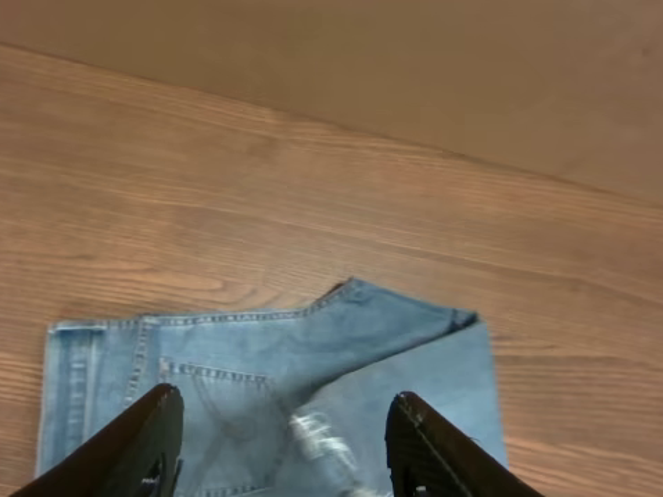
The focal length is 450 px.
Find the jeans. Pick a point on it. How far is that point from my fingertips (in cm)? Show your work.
Where the fingertips would meet: at (284, 407), depth ≈ 9.5 cm
Jeans: at (289, 376), depth ≈ 50.7 cm
Forward = object depth − fingertip depth = 50.7 − 9.5 = 41.2 cm
Right of the fingertips ≈ 0.1 cm
Down from the fingertips ≈ 11.1 cm
Distance = √(forward² + right² + down²) = √(41.2² + 0.1² + 11.1²) = 42.7 cm
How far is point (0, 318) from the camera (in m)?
0.471
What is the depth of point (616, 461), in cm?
54.9
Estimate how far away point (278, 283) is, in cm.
54.3
